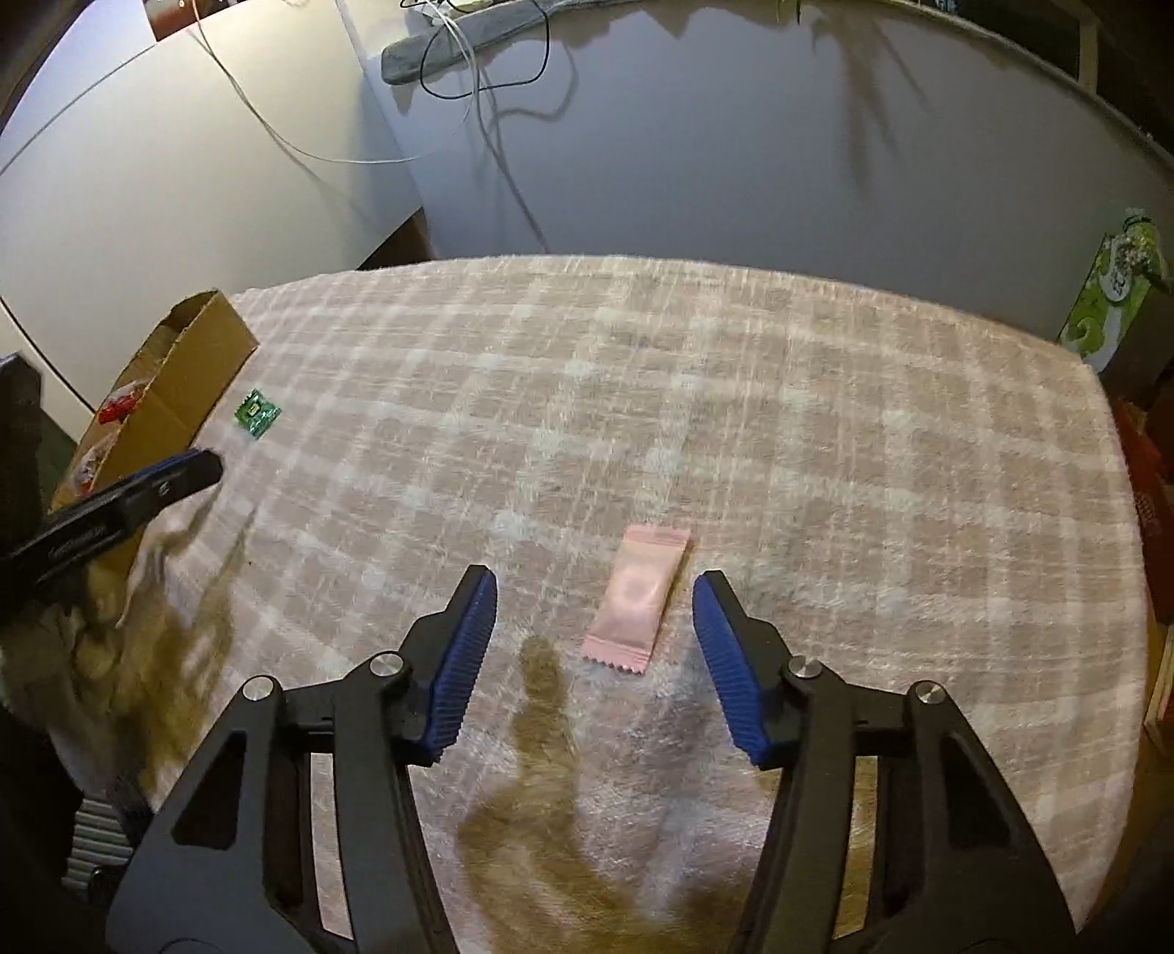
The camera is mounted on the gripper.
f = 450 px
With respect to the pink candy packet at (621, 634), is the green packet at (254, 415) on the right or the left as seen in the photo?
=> left
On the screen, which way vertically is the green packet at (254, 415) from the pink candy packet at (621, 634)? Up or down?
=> up
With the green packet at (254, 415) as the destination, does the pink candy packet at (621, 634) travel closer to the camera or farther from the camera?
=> farther
